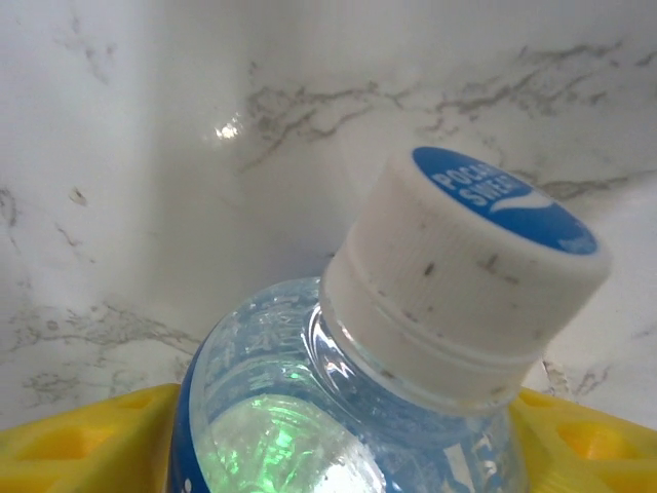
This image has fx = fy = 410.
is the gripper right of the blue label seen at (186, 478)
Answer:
Yes
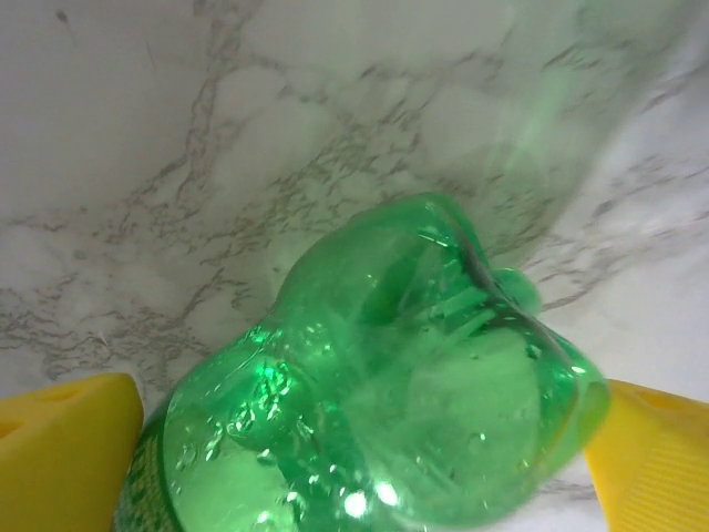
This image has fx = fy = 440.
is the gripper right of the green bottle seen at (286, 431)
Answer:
Yes
